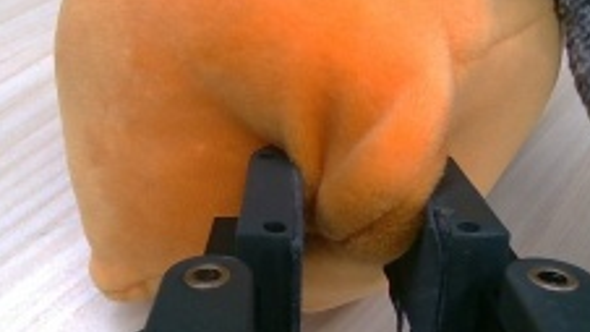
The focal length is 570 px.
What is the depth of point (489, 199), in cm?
19.9
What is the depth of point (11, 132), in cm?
19.9
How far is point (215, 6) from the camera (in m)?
0.082
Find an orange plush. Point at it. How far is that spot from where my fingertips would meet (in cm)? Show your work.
Where the fingertips would meet: at (346, 200), depth ≈ 11.4 cm
Orange plush: at (311, 11), depth ≈ 7.8 cm
Ahead = object depth - fingertip depth = 7.8 - 11.4 = -3.6 cm
Right of the fingertips ≈ -0.8 cm
Down from the fingertips ≈ -2.8 cm
Straight-line distance = √(ahead² + right² + down²) = √((-3.6)² + (-0.8)² + (-2.8)²) = 4.6 cm
